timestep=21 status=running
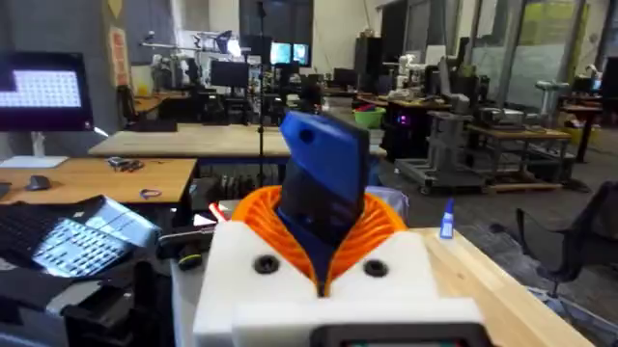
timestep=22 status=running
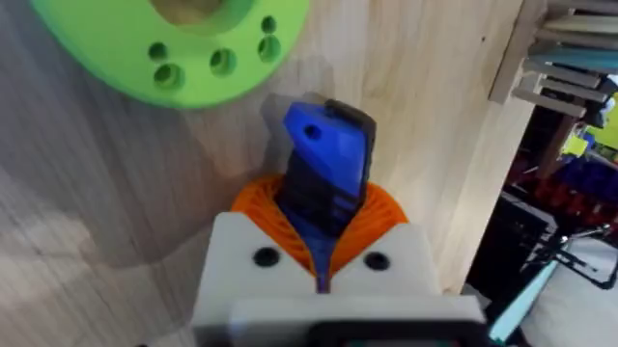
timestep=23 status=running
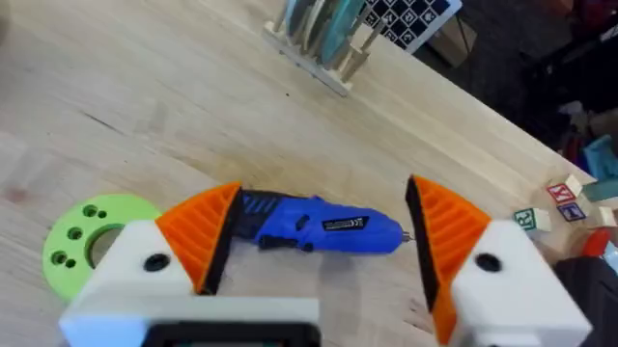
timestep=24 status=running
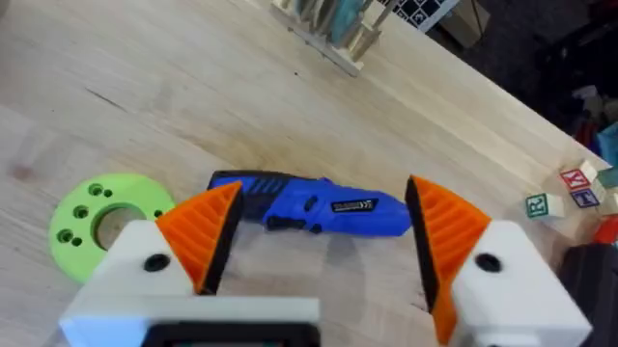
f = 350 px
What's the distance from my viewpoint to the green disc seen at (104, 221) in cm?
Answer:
28 cm
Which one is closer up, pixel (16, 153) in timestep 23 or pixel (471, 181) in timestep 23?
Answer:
pixel (16, 153) in timestep 23
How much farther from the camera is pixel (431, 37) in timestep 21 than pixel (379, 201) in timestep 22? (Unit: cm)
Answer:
550 cm
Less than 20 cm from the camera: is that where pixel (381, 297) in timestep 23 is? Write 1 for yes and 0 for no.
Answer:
0
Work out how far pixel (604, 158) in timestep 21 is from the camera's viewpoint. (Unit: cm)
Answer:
526 cm
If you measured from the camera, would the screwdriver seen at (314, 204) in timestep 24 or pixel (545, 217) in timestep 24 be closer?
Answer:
the screwdriver seen at (314, 204) in timestep 24
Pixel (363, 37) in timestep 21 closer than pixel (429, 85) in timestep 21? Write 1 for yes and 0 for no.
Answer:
0
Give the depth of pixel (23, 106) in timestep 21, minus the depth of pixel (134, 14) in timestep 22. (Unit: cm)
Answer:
149 cm
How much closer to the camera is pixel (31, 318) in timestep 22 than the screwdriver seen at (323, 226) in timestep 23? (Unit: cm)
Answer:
18 cm
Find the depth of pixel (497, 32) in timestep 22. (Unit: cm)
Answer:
29 cm
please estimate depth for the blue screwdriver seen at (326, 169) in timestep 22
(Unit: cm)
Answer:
17 cm
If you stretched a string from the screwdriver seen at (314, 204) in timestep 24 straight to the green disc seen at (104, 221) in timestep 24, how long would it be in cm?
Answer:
17 cm
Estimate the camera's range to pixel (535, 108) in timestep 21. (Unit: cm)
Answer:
480 cm
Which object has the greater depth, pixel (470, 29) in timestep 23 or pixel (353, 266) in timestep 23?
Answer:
pixel (470, 29) in timestep 23
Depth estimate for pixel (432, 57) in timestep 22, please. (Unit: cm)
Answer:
25 cm
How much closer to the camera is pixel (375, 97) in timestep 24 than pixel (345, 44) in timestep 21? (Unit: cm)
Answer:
571 cm
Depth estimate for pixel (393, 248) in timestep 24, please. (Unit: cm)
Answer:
38 cm
